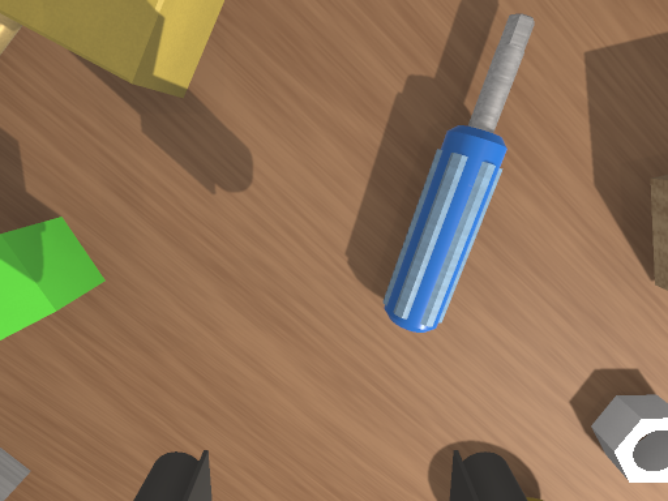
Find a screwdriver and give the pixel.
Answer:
[455, 197]

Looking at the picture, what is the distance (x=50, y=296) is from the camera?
14.7cm

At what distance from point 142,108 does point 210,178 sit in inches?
1.39

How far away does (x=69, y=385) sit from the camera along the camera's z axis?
191 millimetres

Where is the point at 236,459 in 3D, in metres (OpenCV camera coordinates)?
(-0.046, 0.099, 0.201)

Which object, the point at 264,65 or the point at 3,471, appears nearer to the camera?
the point at 264,65

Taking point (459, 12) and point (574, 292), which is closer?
point (459, 12)

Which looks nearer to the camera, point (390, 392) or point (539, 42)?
point (539, 42)

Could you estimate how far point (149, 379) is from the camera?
19.0 cm

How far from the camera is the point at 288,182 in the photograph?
169mm

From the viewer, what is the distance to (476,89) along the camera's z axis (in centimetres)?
16.0

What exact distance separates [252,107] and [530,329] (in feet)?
0.487

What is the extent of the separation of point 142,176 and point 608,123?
0.599 ft

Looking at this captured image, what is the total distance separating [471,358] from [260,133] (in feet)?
0.431

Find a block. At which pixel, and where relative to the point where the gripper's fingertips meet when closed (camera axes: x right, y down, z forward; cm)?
[41, 273], offset (-10.2, -5.1, 3.8)

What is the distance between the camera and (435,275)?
15.5 centimetres

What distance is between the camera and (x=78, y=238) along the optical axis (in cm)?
17.4

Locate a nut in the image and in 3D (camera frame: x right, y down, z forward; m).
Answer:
[628, 429], at (0.125, 0.076, 0.180)

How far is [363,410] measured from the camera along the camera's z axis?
0.195 m

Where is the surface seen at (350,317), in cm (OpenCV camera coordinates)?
(0.7, 2.9, 18.3)
